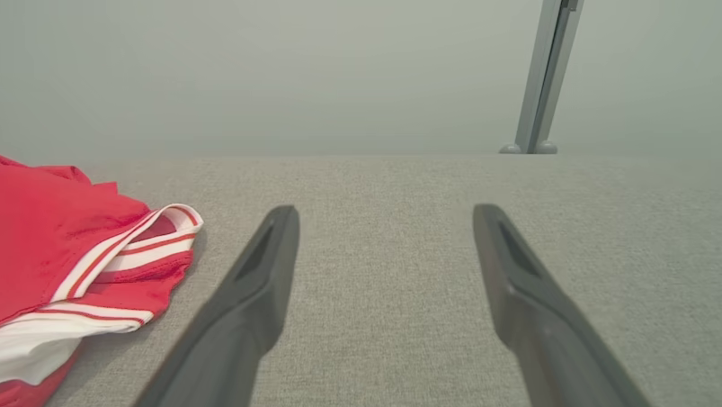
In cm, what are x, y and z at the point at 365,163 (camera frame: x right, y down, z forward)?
(0.5, -4.1, 46.0)

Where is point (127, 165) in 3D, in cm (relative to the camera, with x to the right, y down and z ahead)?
(-24.7, -4.1, 48.3)

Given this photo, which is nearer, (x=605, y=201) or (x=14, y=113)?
(x=605, y=201)

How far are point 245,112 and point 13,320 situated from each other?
0.536 m

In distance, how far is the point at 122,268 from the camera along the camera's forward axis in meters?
0.303

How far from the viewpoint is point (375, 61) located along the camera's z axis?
706 mm

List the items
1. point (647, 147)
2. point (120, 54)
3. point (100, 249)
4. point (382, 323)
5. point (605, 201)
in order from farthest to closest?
point (647, 147) → point (120, 54) → point (605, 201) → point (100, 249) → point (382, 323)

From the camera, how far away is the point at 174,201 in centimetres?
40.1

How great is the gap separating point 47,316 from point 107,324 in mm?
36

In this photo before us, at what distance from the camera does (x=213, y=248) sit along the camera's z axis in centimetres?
33.8

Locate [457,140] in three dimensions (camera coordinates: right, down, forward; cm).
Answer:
(17.5, -11.3, 78.8)

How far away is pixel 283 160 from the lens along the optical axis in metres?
0.475

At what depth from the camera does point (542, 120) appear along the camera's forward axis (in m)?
0.778

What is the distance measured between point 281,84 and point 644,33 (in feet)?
1.997

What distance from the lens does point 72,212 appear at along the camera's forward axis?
12.08 inches

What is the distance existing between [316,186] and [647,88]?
66.8 cm

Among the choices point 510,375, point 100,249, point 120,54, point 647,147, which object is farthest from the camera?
point 647,147

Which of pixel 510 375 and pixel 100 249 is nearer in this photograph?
pixel 510 375

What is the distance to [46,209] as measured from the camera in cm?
29.8

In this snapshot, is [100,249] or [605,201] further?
[605,201]

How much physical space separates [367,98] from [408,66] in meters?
0.087

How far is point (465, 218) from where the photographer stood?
363 millimetres

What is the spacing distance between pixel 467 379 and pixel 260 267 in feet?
0.624
